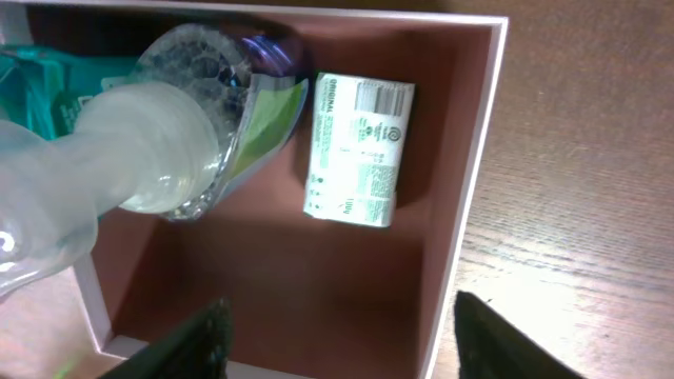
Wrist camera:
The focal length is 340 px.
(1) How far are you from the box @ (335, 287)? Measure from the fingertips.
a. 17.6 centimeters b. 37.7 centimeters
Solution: a
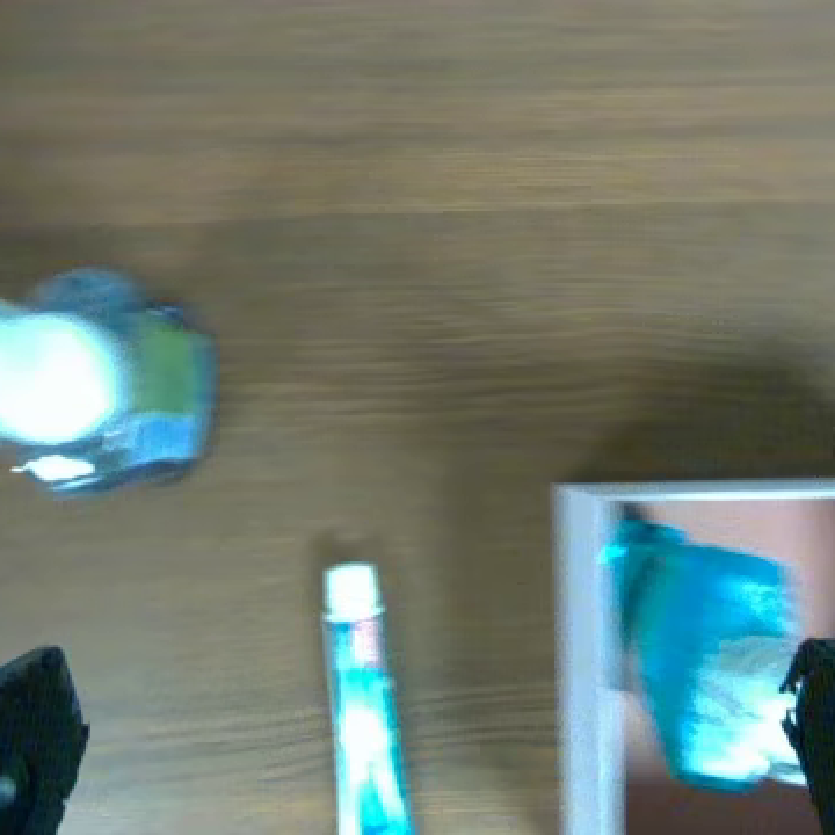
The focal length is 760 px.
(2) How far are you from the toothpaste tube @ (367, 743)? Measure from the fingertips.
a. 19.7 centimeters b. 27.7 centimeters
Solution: b
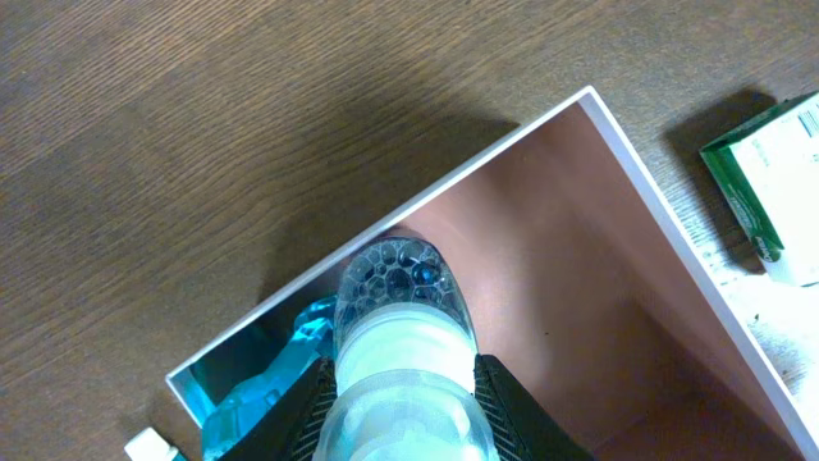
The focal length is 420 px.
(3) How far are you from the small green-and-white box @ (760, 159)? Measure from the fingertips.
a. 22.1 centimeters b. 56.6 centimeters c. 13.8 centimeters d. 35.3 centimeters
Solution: a
